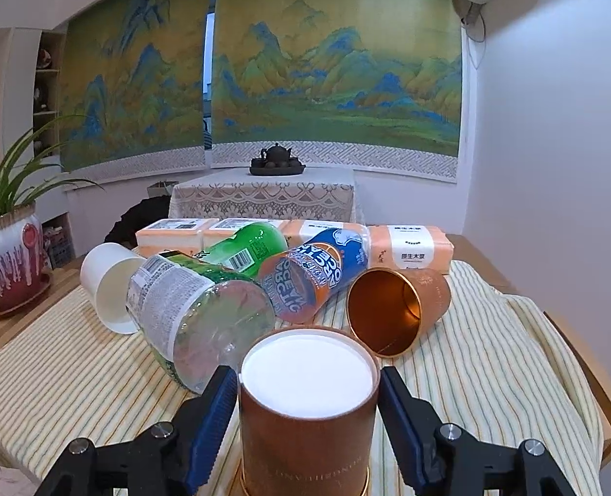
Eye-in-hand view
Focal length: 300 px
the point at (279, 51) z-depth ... 1478 millimetres
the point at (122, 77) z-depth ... 1575 millimetres
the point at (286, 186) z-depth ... 1057 millimetres
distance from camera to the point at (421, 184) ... 1646 millimetres
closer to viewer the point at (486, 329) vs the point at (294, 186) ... the point at (486, 329)
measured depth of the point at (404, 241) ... 367 millimetres
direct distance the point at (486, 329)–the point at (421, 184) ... 1541 millimetres
